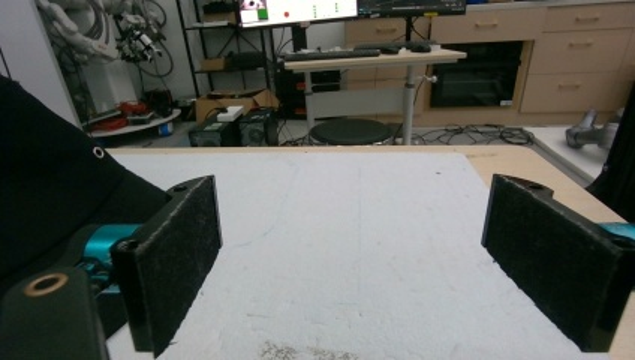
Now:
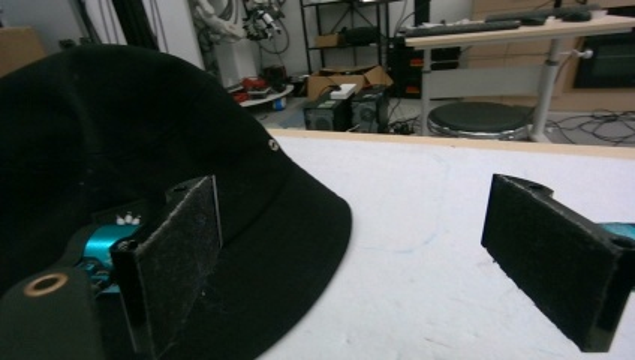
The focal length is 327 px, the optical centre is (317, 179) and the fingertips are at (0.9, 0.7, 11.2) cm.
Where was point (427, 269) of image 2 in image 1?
[261, 256]
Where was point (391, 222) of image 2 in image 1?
[236, 221]
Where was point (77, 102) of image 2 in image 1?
out of view
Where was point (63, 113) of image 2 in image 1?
out of view
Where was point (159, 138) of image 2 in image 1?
out of view
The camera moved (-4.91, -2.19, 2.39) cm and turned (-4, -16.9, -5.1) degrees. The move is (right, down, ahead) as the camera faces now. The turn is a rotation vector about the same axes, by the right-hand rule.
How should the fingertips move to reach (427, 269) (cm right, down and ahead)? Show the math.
Same point in image 1: (261, 256)
Lens distortion: small
Without the rotation = (261, 256) rotated by (4, 16.9, 5.1) degrees = (353, 231)
Parallax in x = 353 - 427 = -74 px
Pixels from centre = 353 - 317 = 36 px
Depth = (focal length * move right - pixels from centre * move ahead) / parallax = (327 * (-4.91) - 36 * 2.39) / (-74) = (-1605.57 - 86.04) / (-74) = -1691.61 / (-74) = 22.9 cm
Right of the camera = (x - centre x) * depth / focal length = (427 - 317) * 22.9 / 327 = 7.7 cm
Down from the camera = (y - centre y) * depth / focal length = (269 - 179) * 22.9 / 327 = 6.3 cm
Offset = (right, down, depth) - fingertips = (7.7, 6.3, 22.9) - (0.9, 0.7, 11.2) = (6.8, 5.6, 11.7) cm
Is that point where the fingertips would close? no
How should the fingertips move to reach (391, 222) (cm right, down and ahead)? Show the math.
Same point in image 1: (236, 221)
Lens distortion: small
Without the rotation = (236, 221) rotated by (4, 16.9, 5.1) degrees = (332, 194)
Parallax in x = 332 - 391 = -59 px
Pixels from centre = 332 - 317 = 15 px
Depth = (focal length * move right - pixels from centre * move ahead) / parallax = (327 * (-4.91) - 15 * 2.39) / (-59) = (-1605.57 - 35.85) / (-59) = -1641.42 / (-59) = 27.8 cm
Right of the camera = (x - centre x) * depth / focal length = (391 - 317) * 27.8 / 327 = 6.3 cm
Down from the camera = (y - centre y) * depth / focal length = (222 - 179) * 27.8 / 327 = 3.7 cm
Offset = (right, down, depth) - fingertips = (6.3, 3.7, 27.8) - (0.9, 0.7, 11.2) = (5.4, 3.0, 16.6) cm
Is that point where the fingertips would close? no
